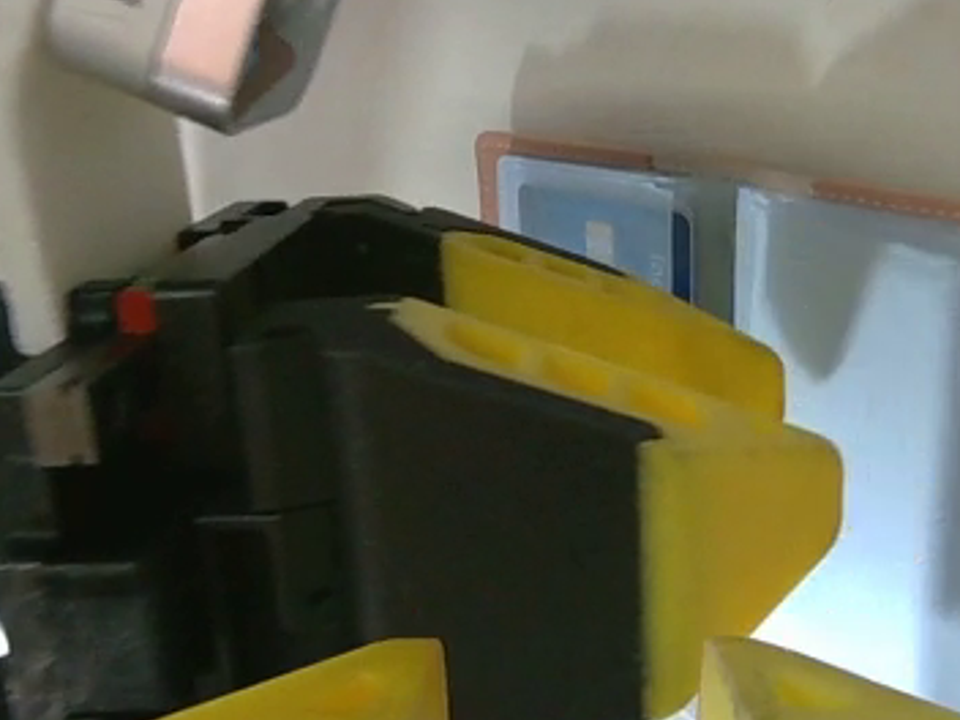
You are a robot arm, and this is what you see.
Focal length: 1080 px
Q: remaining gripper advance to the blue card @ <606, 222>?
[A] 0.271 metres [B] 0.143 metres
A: [B]
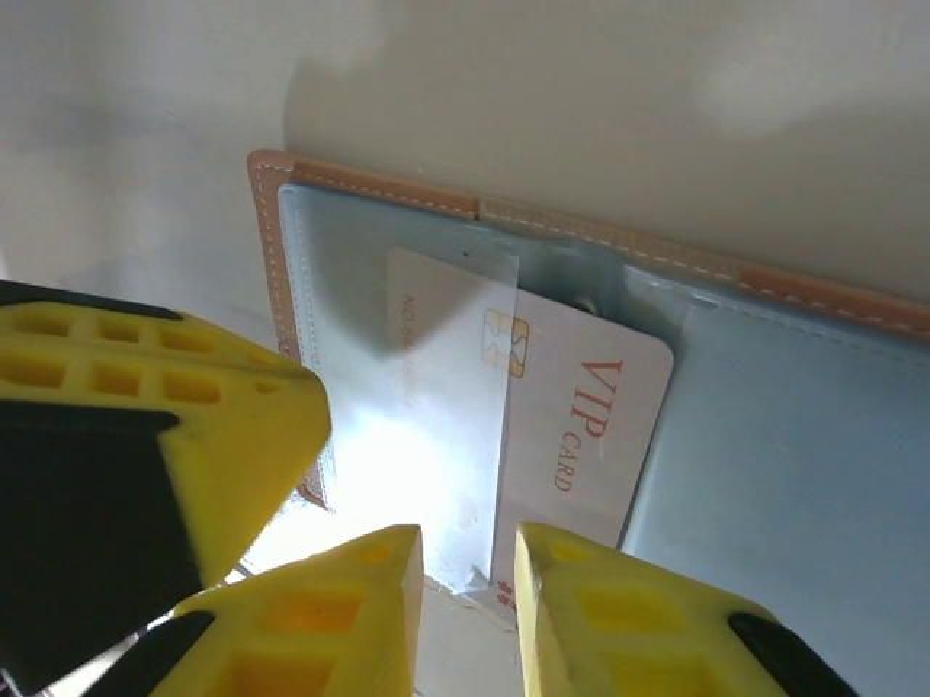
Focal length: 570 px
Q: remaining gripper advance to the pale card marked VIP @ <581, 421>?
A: 0.014 metres
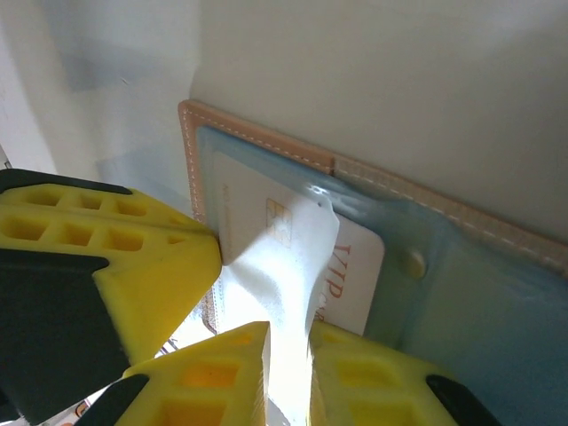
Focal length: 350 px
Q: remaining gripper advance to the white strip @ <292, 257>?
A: 0.007 metres
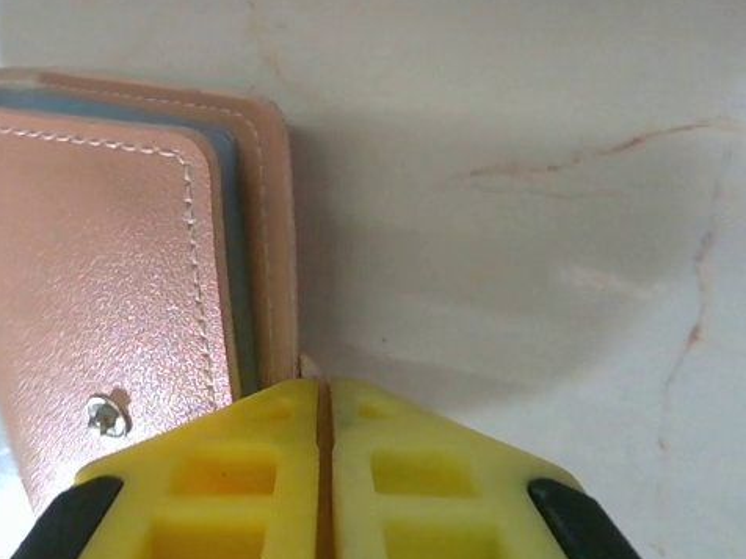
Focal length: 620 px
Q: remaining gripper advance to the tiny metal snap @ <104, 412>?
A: 0.012 metres
